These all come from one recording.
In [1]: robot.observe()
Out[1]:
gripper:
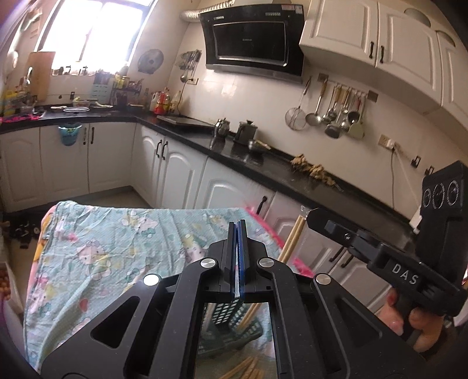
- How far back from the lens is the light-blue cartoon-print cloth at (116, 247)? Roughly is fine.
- 0.37 metres
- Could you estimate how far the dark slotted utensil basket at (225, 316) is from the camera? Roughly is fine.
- 0.24 metres
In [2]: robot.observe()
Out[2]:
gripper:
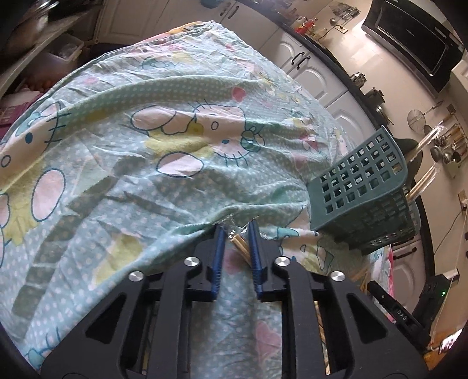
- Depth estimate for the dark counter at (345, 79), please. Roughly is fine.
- 0.66 metres
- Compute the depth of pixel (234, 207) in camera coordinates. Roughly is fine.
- 0.13 metres
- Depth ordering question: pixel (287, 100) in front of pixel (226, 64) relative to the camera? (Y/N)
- N
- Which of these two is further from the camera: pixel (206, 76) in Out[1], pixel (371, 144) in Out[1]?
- pixel (206, 76) in Out[1]
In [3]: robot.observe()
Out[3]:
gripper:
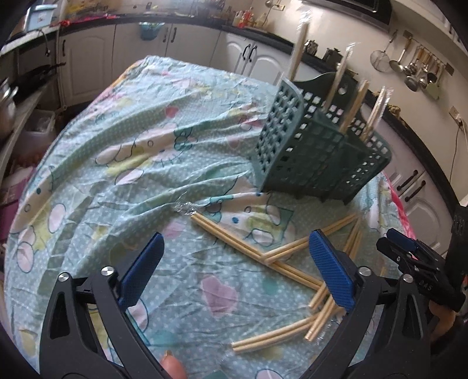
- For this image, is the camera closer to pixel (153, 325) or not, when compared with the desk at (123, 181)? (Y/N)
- Y
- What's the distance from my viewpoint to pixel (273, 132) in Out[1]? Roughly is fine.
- 1.24 metres
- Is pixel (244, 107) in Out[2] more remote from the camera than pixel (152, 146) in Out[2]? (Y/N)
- Y
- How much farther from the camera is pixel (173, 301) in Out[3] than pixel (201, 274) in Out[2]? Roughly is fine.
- 0.04 metres
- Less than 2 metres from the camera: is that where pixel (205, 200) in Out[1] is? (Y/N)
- Y
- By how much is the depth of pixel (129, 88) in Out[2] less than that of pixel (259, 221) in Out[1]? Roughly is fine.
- 0.60 metres
